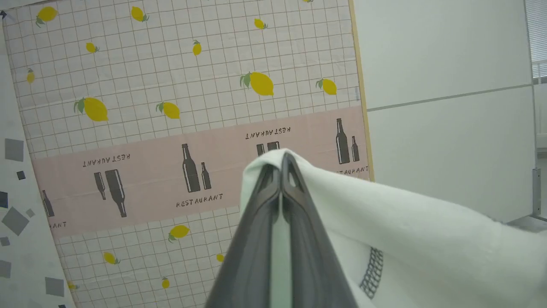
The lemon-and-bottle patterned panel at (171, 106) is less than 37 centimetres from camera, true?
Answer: no
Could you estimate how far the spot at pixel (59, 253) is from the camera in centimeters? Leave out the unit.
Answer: 73.8
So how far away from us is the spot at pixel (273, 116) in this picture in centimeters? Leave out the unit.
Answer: 79.7
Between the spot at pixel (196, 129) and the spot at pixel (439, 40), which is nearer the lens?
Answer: spot at pixel (196, 129)
